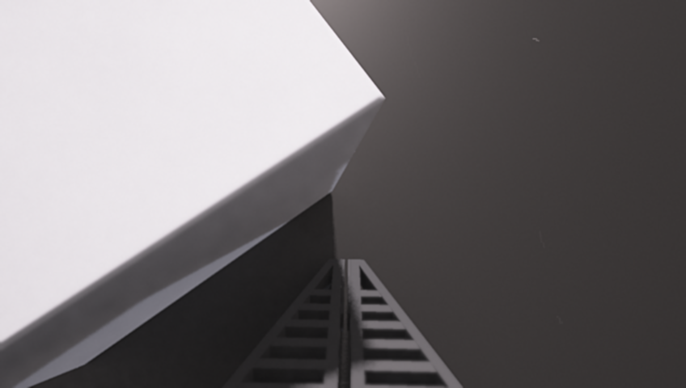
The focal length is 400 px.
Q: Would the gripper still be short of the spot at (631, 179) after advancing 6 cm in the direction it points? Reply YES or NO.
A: NO
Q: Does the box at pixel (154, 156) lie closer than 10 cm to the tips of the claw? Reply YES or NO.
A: YES
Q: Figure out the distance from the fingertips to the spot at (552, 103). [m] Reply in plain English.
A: The spot at (552, 103) lies roughly 0.113 m from the fingertips.
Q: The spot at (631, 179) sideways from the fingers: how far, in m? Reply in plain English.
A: The left/right gap between the gripper fingers and the spot at (631, 179) measures 0.118 m right.
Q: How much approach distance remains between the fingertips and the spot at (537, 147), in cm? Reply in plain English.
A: Counting only the direction the gripper points, the spot at (537, 147) is ahead of the jaw tips by 4.6 cm.
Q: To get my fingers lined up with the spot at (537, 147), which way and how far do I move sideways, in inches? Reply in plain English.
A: The lateral shift required before the jaws line up with the spot at (537, 147) is 3.0 in right.
